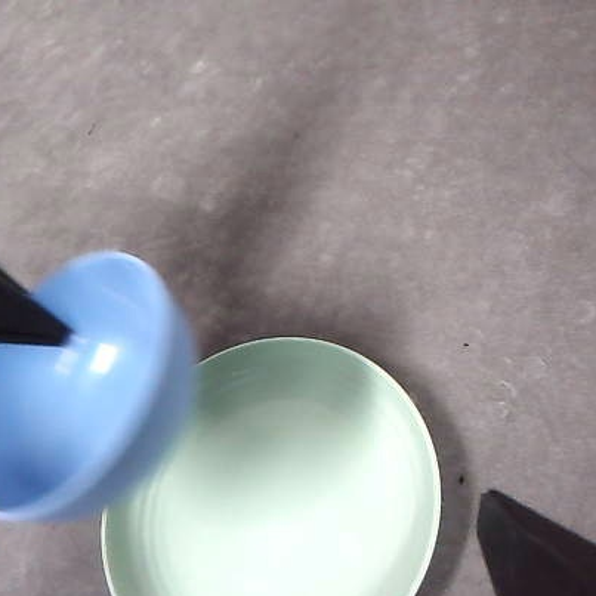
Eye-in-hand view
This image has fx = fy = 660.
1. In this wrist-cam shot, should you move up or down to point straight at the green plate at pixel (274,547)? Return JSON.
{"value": "down"}
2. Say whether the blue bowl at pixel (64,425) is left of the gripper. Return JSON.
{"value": true}
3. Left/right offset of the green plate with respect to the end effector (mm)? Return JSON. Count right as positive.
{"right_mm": 23}
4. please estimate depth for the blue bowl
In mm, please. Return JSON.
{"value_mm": 379}
